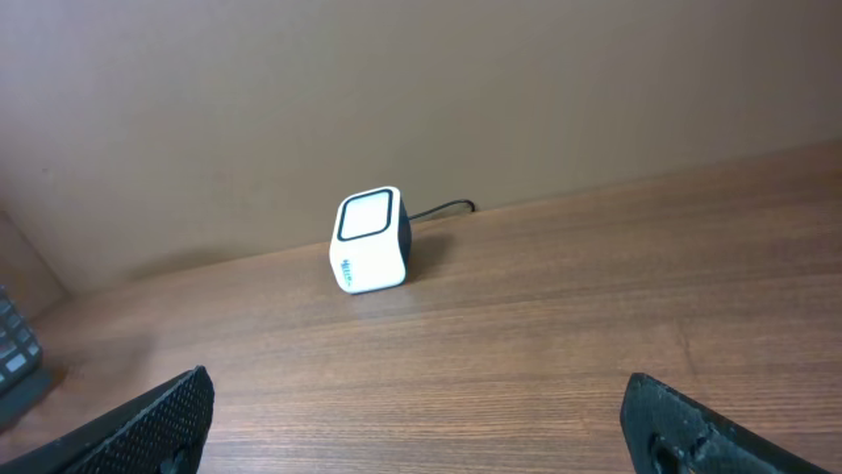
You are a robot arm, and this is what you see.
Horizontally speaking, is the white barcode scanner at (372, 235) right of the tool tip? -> No.
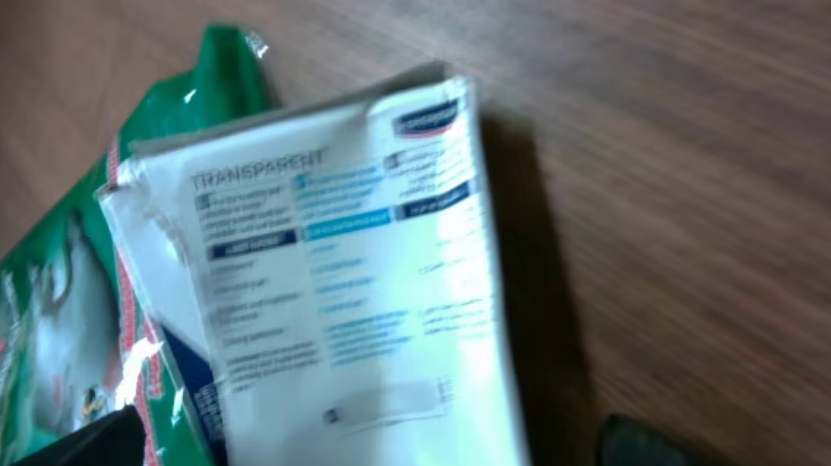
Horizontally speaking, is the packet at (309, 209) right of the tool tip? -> No.
